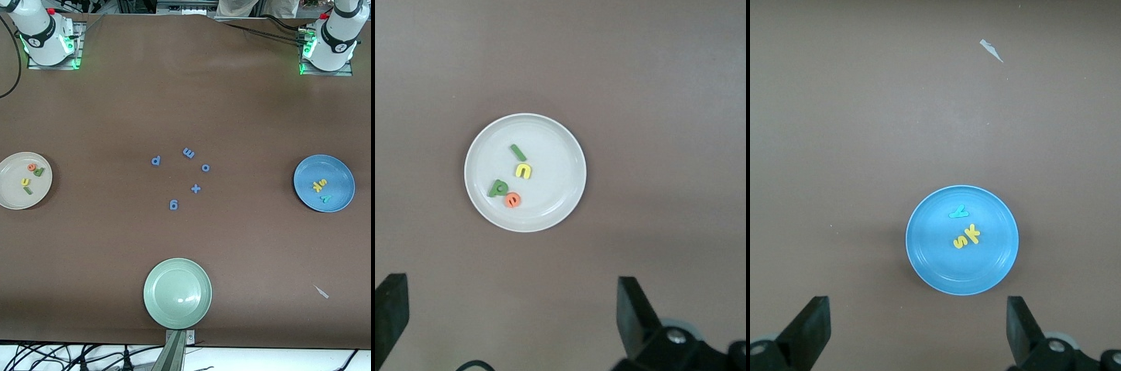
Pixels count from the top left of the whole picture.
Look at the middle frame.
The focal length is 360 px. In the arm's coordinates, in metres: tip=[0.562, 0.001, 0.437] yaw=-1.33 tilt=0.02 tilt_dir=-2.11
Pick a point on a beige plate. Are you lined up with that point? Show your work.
Beige plate: at (555, 167)
Going straight down, the gripper lands at: (525, 155)
Offset right in the image ≈ 0.050 m
Offset up in the image ≈ -0.020 m
Image right, in the arm's axes = (cos(yaw), sin(yaw)) = (cos(-1.33), sin(-1.33)) = (0.238, -0.971)
Image up, in the arm's axes = (-sin(yaw), cos(yaw)) = (0.971, 0.238)
Move = offset right · image right + offset up · image up = 0.050 · (0.238, -0.971) + (-0.020) · (0.971, 0.238) = (-0.008, -0.053) m
Target = tip + move = (0.562, 0.001) + (-0.008, -0.053) = (0.554, -0.052) m
Distance to move = √((-0.008)² + (-0.053)²) = 0.054 m
Lined up (within 0.02 m)? 0.054 ≥ 0.02, so no
